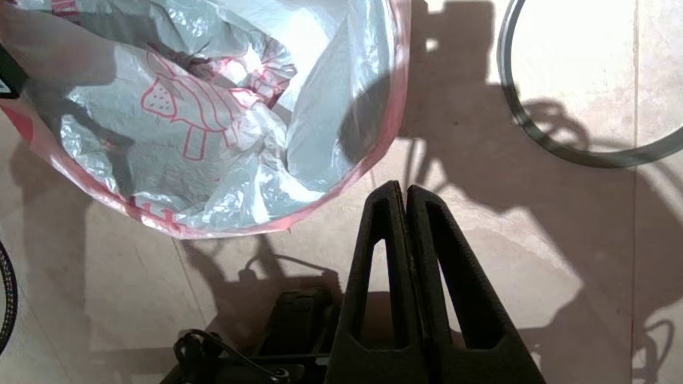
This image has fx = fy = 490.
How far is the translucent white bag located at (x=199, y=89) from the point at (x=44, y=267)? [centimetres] 54.4 centimetres
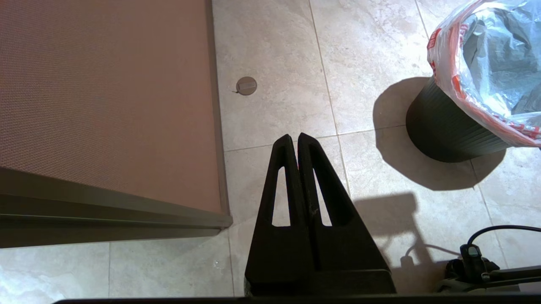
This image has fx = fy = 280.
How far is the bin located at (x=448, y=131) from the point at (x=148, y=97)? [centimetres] 55.1 centimetres
